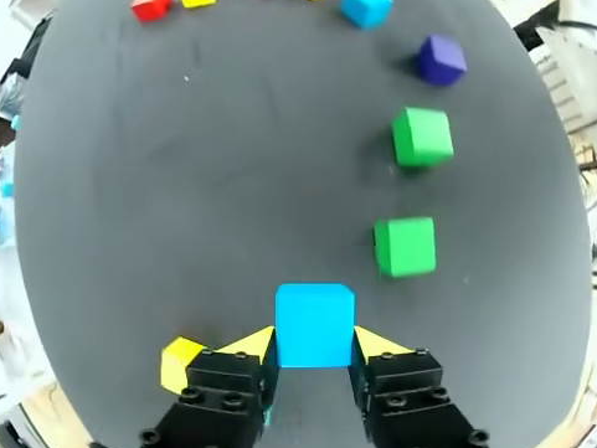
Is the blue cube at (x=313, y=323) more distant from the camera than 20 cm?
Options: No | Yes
No
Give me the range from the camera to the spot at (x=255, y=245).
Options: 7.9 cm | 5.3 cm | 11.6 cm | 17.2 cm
17.2 cm
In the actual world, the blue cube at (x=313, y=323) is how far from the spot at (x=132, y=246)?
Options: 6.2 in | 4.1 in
6.2 in
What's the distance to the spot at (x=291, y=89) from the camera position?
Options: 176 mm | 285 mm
176 mm
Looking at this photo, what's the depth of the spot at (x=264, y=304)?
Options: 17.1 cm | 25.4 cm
17.1 cm
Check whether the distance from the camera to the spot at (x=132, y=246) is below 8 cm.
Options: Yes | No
No
